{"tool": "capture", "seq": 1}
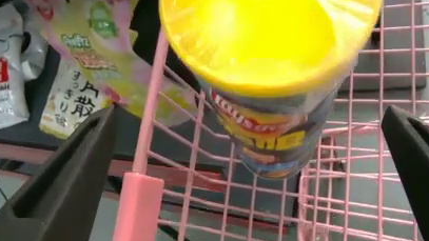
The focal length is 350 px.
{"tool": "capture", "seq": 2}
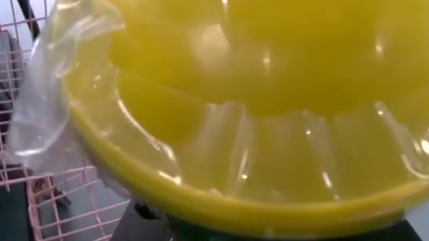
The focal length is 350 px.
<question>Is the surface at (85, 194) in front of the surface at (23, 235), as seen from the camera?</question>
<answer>no</answer>
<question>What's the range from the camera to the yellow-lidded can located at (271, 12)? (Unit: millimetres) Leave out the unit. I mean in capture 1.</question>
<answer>102</answer>
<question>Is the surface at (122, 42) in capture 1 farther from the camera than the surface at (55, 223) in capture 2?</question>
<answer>no</answer>
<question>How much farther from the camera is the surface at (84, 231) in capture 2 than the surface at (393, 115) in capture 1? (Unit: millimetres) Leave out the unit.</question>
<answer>872</answer>
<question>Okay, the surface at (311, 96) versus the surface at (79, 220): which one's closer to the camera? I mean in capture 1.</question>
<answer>surface at (79, 220)</answer>
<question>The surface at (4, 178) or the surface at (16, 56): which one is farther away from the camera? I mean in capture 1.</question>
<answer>surface at (4, 178)</answer>
